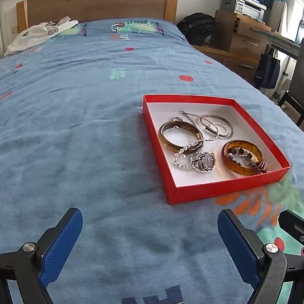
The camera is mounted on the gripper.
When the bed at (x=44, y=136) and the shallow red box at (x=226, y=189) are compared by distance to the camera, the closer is the shallow red box.
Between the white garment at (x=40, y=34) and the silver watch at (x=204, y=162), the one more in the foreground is the silver watch.
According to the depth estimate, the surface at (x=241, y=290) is 135 millimeters from the camera.
